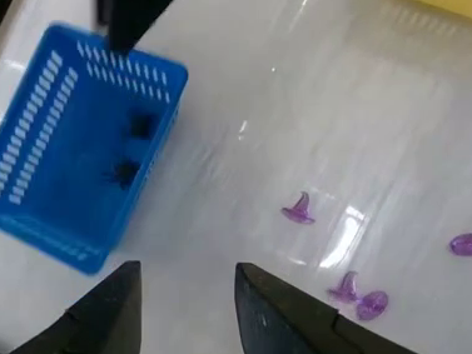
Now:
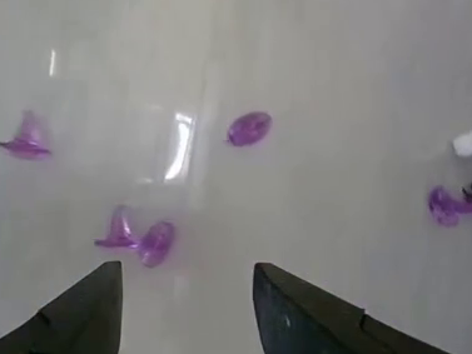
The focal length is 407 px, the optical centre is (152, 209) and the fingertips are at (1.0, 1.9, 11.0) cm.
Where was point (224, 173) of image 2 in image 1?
[440, 271]
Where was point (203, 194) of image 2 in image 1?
[417, 281]
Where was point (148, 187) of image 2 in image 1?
[375, 264]
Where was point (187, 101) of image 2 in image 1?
[421, 213]
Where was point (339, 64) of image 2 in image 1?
out of view
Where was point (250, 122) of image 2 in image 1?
out of view
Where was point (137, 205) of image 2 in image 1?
[363, 275]
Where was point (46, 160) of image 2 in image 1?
[308, 226]
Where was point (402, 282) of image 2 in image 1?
out of view
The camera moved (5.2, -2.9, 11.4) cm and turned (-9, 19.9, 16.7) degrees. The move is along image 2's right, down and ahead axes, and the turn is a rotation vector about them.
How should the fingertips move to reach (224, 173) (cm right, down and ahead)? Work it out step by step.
Same point in image 1: (440, 271)
Lens distortion: small, but the parallax is too slight for a reliable depth
Estimated depth ≈ 21.0 cm
Right of the camera = (x − centre x) × depth ÷ focal length = (224 − 152) × 21.0 ÷ 407 = 3.7 cm
Down from the camera = (y − centre y) × depth ÷ focal length = (173 − 209) × 21.0 ÷ 407 = -1.9 cm
From the fingertips = (right, down, depth) − fingertips = (3.7, -1.9, 21.0) − (1.0, 1.9, 11.0) = (2.7, -3.8, 10.0) cm
Between the fingers? no
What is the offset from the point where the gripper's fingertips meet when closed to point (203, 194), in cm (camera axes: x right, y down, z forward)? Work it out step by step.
Same point in image 1: (417, 281)
Lens distortion: too large to triangulate
Estimated depth ≈ 20.9 cm
Right of the camera = (x − centre x) × depth ÷ focal length = (203 − 152) × 20.9 ÷ 407 = 2.6 cm
Down from the camera = (y − centre y) × depth ÷ focal length = (194 − 209) × 20.9 ÷ 407 = -0.8 cm
From the fingertips = (right, down, depth) − fingertips = (2.6, -0.8, 20.9) − (1.0, 1.9, 11.0) = (1.6, -2.7, 9.9) cm
Between the fingers? no
